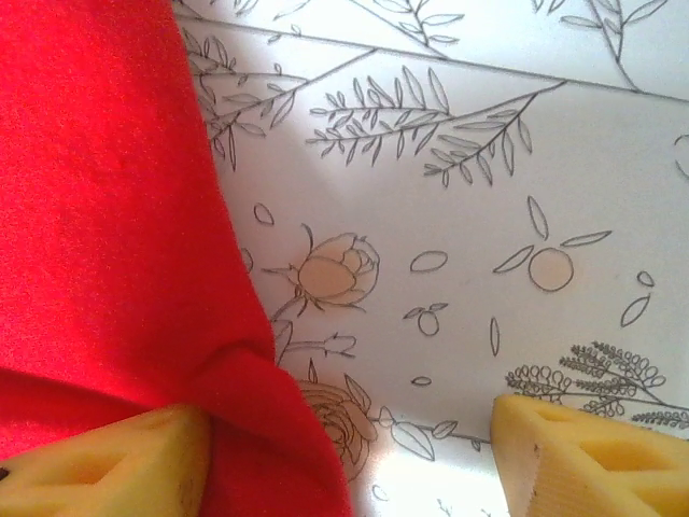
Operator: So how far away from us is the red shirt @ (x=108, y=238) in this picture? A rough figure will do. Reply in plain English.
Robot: 10 cm, roughly.
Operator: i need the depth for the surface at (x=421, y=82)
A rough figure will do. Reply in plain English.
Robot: The surface at (x=421, y=82) sits about 9 cm away.
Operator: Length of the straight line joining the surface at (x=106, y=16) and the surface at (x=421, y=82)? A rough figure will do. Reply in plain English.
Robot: My estimate is 7 cm.
